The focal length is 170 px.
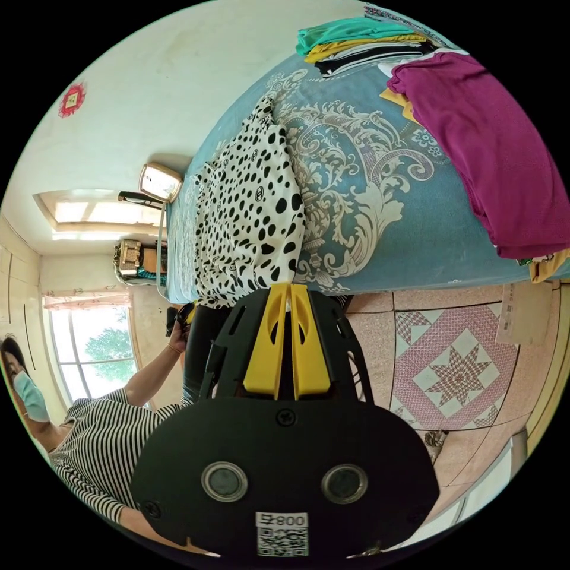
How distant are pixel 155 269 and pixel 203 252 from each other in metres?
3.31

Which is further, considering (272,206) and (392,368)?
(392,368)

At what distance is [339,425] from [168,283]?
2017 millimetres

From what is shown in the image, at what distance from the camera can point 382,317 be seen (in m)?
0.94

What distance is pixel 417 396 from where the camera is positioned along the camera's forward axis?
0.74 metres

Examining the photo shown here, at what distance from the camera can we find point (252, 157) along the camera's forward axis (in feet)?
1.71

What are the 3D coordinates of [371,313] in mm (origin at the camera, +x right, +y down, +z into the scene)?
(554, 155, 990)

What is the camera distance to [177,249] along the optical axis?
1.33 meters

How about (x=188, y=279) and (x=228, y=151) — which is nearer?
(x=228, y=151)

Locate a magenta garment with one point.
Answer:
(493,148)

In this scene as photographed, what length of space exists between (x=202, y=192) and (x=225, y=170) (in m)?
0.31

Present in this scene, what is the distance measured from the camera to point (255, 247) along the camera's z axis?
1.567ft

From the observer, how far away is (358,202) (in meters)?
0.28

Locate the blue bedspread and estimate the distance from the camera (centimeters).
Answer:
(368,178), 26.0 centimeters

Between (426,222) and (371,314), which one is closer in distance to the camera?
(426,222)

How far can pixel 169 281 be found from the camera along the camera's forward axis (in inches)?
61.20

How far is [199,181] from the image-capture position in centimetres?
85.3

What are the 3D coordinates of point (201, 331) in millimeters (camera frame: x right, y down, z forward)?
(-372, 181, 667)

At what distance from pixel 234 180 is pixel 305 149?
37.3 centimetres
